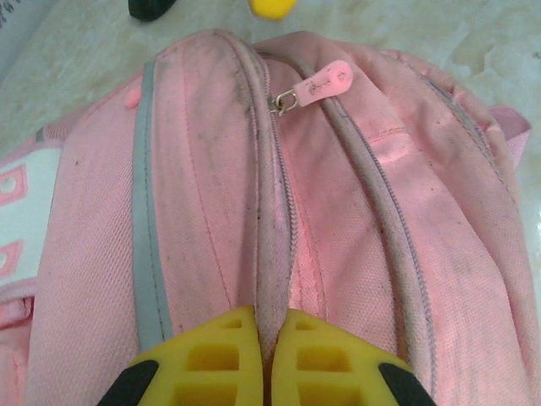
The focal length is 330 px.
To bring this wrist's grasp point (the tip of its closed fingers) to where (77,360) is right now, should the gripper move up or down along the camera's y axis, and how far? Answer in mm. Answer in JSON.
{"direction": "down", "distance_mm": 25}

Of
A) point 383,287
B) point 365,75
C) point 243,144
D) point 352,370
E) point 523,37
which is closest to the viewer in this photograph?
point 352,370

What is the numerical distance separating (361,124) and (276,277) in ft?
0.27

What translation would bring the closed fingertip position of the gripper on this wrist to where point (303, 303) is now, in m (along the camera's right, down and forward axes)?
(0.011, -0.003, 0.012)

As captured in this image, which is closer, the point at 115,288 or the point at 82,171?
the point at 115,288

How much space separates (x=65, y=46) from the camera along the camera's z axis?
49.7cm

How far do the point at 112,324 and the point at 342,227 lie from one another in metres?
0.09

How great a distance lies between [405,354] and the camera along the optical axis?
8.9 cm

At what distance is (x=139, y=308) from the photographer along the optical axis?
124mm

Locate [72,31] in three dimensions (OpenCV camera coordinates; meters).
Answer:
(-0.299, -0.270, 0.510)

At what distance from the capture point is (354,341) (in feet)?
0.24

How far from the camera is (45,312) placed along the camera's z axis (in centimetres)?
14.2

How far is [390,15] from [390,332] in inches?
12.47

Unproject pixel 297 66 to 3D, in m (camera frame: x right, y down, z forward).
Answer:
(0.016, -0.068, 0.161)

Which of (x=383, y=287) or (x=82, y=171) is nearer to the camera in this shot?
(x=383, y=287)

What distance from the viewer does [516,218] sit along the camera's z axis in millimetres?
125

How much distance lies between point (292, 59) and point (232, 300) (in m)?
0.12

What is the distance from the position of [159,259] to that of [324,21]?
313mm

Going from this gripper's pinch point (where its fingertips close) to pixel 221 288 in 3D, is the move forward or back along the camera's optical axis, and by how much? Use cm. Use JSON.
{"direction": "forward", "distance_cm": 2.0}

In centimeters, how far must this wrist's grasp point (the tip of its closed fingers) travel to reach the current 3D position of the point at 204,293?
3.1

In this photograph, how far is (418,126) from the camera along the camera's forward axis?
0.15 m

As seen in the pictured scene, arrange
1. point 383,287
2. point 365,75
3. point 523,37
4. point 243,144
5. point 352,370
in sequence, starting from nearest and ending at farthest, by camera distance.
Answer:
point 352,370, point 383,287, point 243,144, point 365,75, point 523,37

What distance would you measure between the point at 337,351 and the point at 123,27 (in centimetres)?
53.0

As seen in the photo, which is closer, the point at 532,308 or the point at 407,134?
the point at 532,308

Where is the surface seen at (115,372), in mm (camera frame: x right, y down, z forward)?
(-54, 61, 120)

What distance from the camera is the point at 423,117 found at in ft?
0.50

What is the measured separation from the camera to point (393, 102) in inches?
6.26
